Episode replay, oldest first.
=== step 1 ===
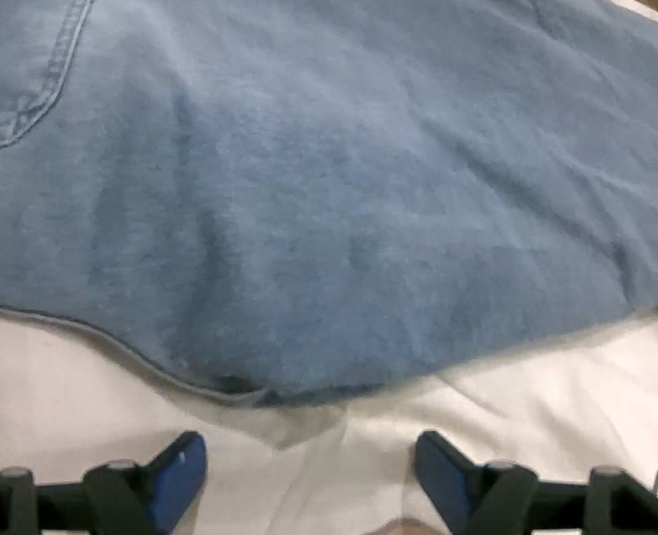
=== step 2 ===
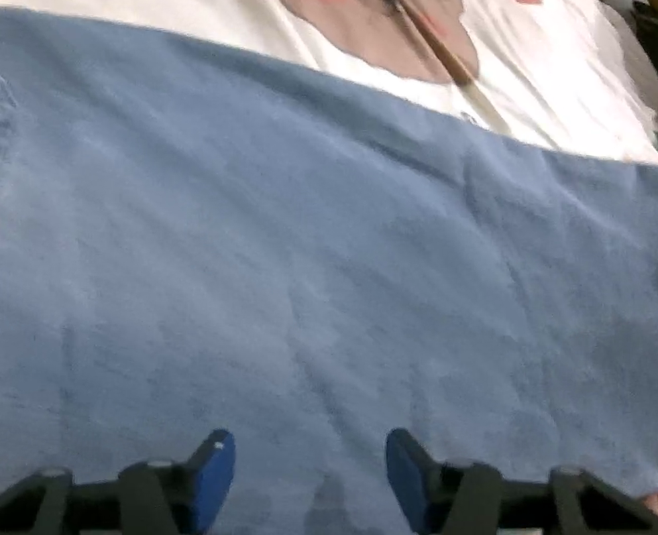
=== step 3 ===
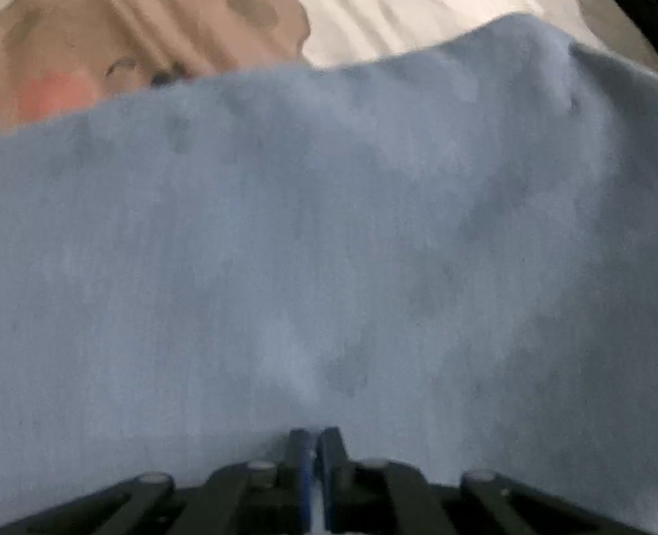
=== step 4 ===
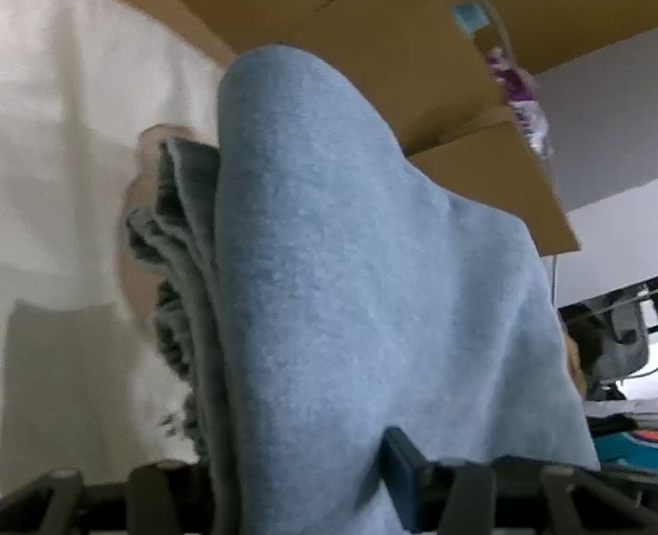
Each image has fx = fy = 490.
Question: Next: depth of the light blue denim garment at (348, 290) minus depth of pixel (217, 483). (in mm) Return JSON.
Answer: {"answer_mm": 21}

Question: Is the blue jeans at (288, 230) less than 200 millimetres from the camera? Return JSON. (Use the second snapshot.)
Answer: {"answer": false}

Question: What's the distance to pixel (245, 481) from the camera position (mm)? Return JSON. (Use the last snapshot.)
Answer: {"answer_mm": 104}

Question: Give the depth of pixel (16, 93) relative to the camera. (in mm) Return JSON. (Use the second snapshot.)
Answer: {"answer_mm": 245}

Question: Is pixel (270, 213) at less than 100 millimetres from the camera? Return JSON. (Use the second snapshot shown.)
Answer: {"answer": false}

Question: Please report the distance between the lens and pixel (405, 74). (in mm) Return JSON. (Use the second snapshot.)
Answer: {"answer_mm": 384}

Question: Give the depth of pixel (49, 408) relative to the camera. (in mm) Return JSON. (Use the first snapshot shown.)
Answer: {"answer_mm": 152}

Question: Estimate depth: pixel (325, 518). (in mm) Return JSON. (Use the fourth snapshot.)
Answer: {"answer_mm": 112}

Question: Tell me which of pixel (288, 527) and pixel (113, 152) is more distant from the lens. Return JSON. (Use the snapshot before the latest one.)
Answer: {"answer": "pixel (113, 152)"}

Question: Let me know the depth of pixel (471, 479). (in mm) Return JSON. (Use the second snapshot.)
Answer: {"answer_mm": 94}

